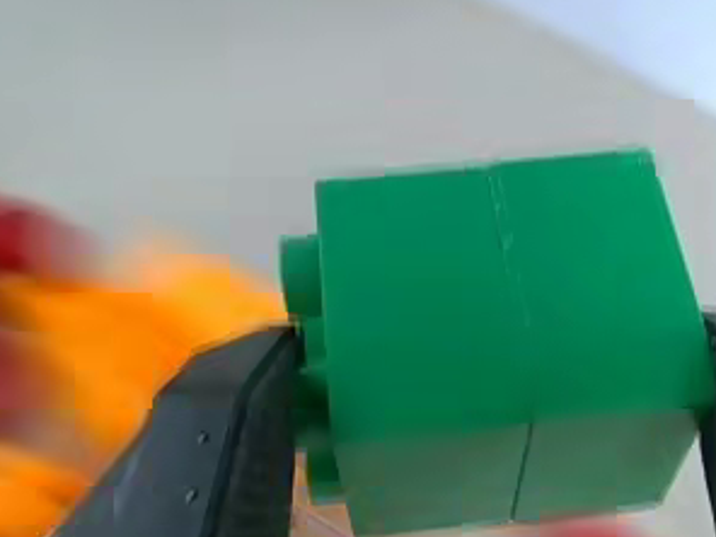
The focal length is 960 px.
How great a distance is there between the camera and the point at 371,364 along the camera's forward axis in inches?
3.56

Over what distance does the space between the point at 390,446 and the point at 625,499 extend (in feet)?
0.113

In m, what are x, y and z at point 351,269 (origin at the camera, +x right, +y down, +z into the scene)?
(0.000, 0.000, 0.095)

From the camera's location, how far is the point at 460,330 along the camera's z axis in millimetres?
91

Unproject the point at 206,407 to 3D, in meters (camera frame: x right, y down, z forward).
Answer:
(-0.012, 0.011, 0.077)

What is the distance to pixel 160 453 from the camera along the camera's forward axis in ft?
0.234

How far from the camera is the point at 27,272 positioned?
29.2cm

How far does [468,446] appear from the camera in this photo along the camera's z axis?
9.0 cm

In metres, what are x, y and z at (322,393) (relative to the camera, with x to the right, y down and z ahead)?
(-0.003, 0.012, 0.092)

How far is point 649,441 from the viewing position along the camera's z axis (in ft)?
0.306

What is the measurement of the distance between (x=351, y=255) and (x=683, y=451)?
0.132 feet

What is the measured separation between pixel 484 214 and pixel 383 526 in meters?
0.038

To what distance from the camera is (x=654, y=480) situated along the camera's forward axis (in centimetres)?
10.3

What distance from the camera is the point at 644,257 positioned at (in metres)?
0.094

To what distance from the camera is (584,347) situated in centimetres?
8.9

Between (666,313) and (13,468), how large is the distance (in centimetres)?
19.3
